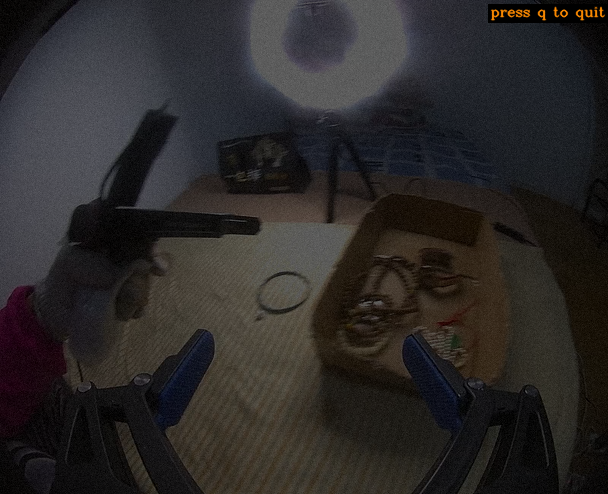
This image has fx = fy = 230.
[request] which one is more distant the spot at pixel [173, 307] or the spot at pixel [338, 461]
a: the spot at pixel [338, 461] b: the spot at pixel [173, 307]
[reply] b
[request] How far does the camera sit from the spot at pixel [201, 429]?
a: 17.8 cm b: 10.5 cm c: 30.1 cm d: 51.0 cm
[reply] a
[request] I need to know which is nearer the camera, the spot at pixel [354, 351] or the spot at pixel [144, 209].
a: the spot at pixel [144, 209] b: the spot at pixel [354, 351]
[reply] a
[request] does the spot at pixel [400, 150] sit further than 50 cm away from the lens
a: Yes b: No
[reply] a
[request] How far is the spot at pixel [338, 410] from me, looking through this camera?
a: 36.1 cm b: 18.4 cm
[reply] b
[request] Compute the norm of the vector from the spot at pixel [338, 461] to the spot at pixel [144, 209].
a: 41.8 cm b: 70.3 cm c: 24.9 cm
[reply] c
